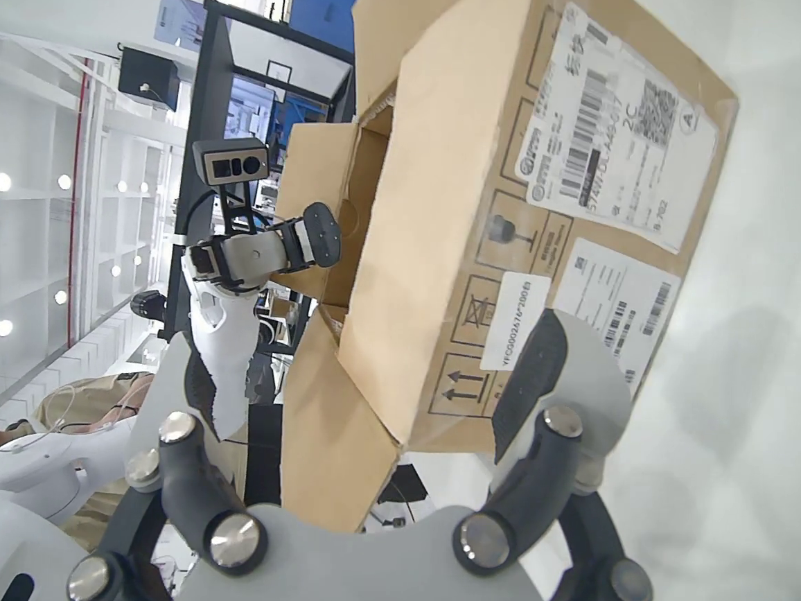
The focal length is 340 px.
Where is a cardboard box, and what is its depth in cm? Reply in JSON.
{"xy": [461, 265], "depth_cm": 15.6}
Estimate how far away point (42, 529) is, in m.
0.346
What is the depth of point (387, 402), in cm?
19.9
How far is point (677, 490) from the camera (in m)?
0.182
